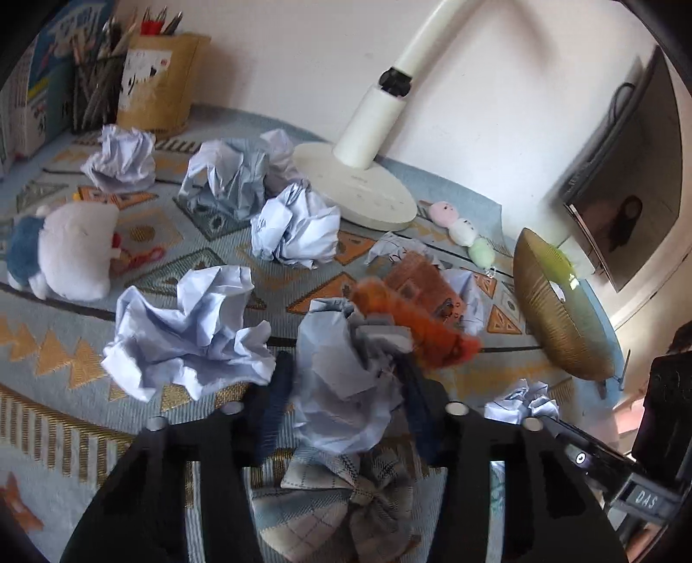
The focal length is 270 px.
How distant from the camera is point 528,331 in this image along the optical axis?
28.5cm

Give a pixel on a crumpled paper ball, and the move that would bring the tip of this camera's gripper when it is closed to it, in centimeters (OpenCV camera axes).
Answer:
(342, 390), offset (0.0, 0.3, -3.6)

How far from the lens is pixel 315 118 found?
29.9 cm

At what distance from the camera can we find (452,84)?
0.871ft

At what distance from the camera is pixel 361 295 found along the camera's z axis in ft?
0.393

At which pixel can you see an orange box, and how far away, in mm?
(426, 286), 151 mm

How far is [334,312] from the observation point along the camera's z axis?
10.8cm

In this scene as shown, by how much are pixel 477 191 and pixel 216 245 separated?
450 mm

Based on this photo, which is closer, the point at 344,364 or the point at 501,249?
the point at 344,364

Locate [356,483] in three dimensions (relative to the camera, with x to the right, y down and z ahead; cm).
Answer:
(0.6, 8.3, 9.2)

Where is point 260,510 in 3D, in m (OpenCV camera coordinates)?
(-0.034, 0.090, 0.076)

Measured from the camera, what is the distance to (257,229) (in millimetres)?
147

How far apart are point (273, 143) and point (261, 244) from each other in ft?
0.292

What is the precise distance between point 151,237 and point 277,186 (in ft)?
0.343

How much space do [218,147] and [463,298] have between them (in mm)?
200

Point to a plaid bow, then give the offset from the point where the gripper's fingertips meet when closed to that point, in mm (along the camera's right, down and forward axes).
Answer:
[337,507], offset (-2, 56, -48)

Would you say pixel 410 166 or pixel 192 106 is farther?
pixel 410 166

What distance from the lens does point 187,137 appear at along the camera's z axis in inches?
8.59

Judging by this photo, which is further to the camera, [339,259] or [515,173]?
[515,173]

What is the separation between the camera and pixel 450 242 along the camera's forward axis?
0.315 m
